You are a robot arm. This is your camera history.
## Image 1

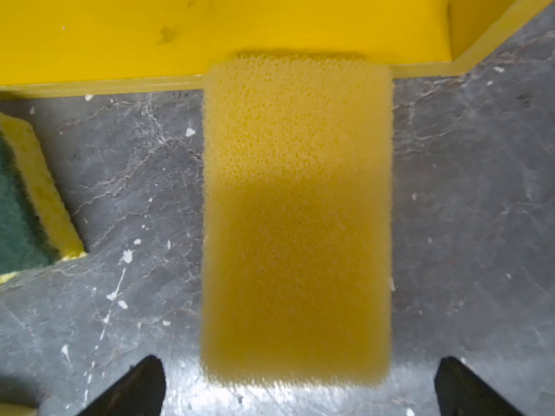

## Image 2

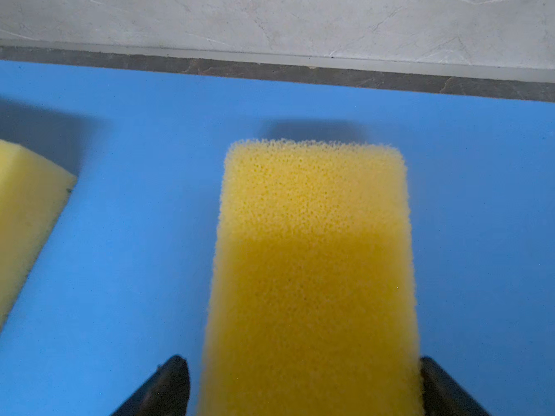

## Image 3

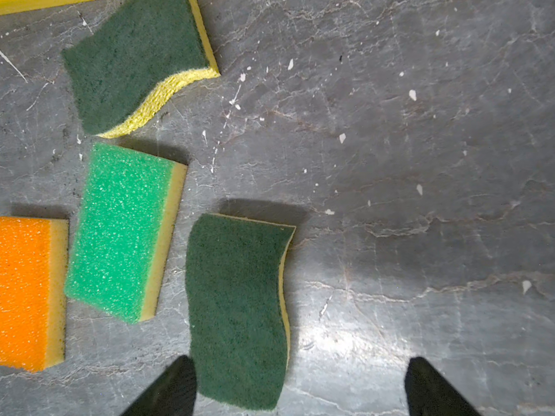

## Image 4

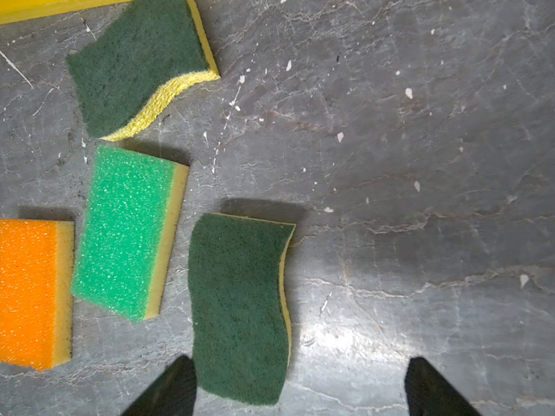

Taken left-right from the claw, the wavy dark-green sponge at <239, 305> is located 4 centimetres left.
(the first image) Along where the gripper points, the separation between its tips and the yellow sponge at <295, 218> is 3 centimetres.
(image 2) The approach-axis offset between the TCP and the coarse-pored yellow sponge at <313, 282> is 1 centimetre.
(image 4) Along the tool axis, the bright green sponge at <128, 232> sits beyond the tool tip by 12 centimetres.
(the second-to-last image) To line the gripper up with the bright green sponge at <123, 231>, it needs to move 13 centimetres left.
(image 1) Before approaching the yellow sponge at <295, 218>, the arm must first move 0 centimetres left and 4 centimetres up.
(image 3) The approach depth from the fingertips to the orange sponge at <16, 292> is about 12 centimetres.
